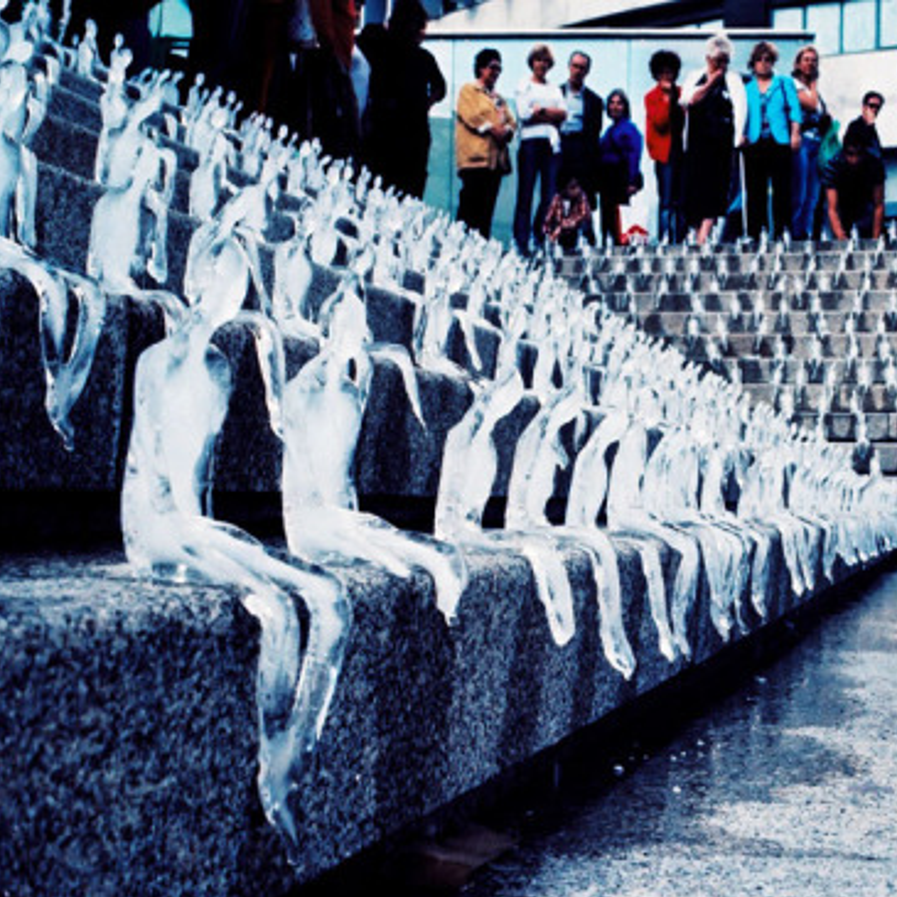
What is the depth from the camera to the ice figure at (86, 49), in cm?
590.6
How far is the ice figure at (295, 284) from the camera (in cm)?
306.2
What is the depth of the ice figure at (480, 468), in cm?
205.3
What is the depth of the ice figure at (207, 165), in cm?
432.4
